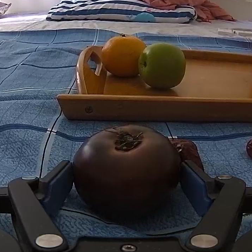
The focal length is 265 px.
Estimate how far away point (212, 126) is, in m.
0.263
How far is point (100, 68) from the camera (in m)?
0.376
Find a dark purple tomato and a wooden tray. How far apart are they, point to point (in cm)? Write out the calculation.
Dark purple tomato: pixel (125, 171), depth ≈ 12.6 cm
Wooden tray: pixel (200, 104), depth ≈ 26.0 cm
Difference across the image ≈ 8.0 cm
Depth difference = 26.0 - 12.6 = 13.4 cm
Total distance = sqrt(difference across the image^2 + depth difference^2) = sqrt(8.0^2 + 13.4^2) = 15.6 cm
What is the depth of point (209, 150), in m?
0.217
